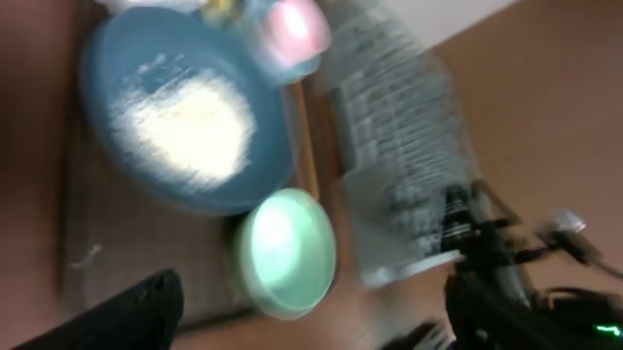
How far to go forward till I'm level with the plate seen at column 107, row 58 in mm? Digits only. 192
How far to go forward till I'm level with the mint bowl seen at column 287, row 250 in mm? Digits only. 220
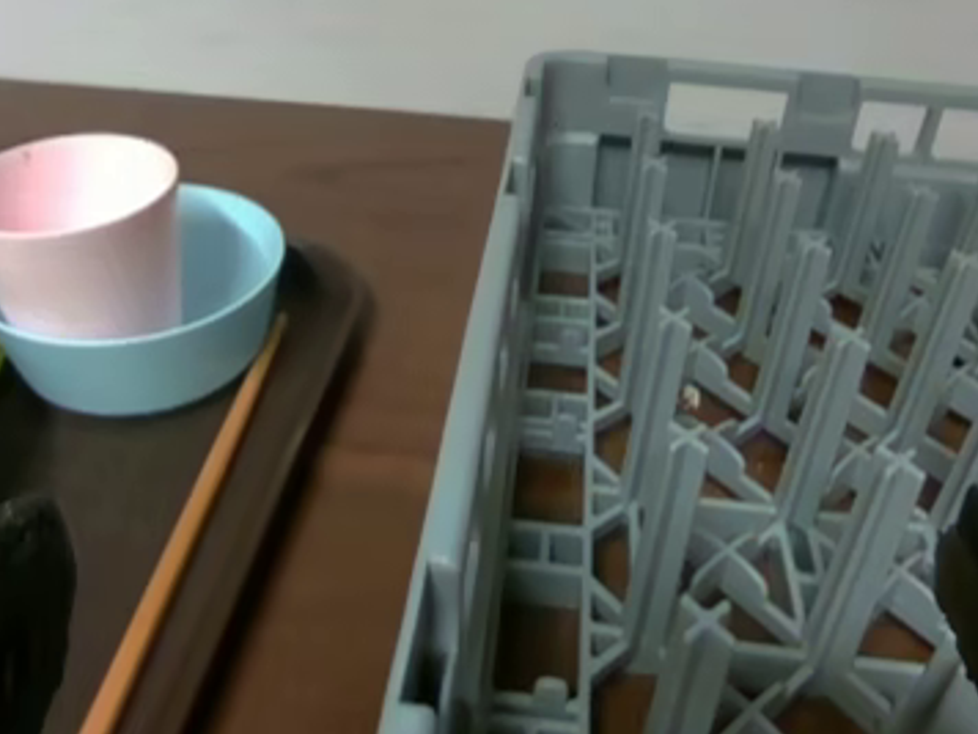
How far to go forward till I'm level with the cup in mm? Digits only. 196
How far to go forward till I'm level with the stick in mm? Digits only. 160
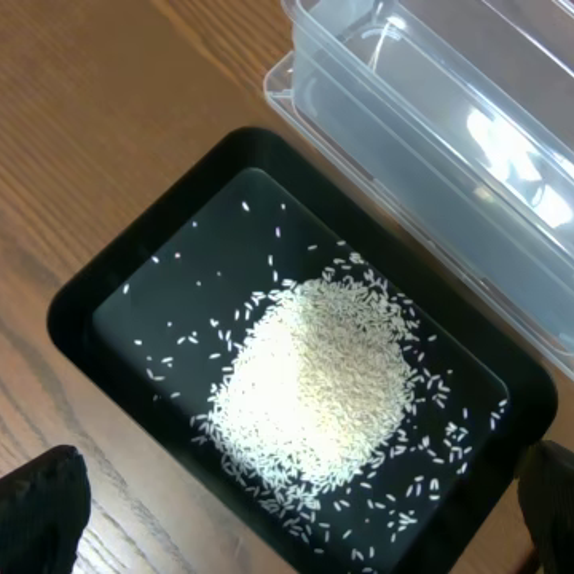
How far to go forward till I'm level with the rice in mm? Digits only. 211
